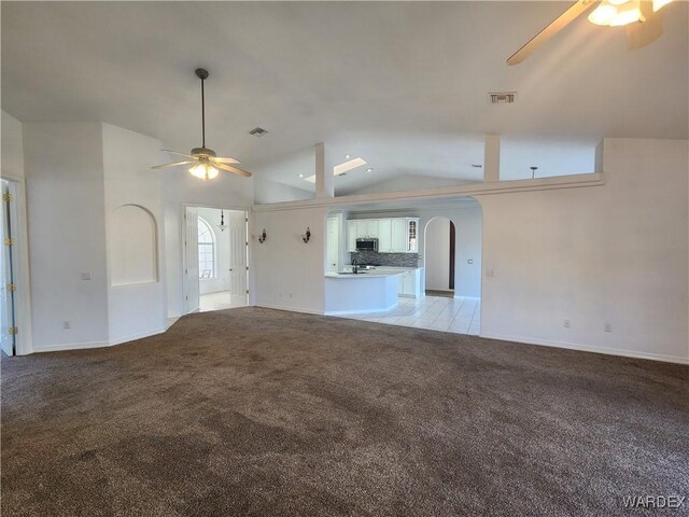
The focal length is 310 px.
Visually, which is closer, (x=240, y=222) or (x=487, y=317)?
(x=487, y=317)

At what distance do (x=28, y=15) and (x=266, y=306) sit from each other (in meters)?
5.99

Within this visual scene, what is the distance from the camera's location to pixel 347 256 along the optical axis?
411 inches

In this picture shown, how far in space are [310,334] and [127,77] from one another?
419 cm

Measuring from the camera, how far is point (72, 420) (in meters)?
2.65

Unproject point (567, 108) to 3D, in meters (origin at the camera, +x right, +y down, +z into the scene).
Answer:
(2.58, -1.73, 3.61)

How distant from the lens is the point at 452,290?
10.4 meters

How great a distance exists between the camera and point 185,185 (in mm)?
6562

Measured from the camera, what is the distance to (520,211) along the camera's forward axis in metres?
4.80

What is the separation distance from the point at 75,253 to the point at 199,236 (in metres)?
5.58

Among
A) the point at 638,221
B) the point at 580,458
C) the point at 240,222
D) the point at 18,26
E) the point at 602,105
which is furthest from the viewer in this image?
the point at 240,222

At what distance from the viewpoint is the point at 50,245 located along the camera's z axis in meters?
4.31

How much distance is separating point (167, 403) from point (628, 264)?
574 cm

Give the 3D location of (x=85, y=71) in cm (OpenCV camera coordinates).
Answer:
(-281, -203, 339)

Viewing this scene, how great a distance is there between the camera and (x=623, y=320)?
425 cm

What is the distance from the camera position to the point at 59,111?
403 centimetres

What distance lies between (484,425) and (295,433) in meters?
1.54

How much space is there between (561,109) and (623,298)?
267 centimetres

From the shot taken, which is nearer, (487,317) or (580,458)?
(580,458)

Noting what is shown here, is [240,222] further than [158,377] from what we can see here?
Yes

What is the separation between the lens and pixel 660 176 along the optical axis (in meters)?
4.02

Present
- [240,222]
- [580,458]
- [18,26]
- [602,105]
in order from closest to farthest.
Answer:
1. [580,458]
2. [18,26]
3. [602,105]
4. [240,222]

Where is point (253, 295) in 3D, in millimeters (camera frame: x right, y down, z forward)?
(-2270, 927, 7812)
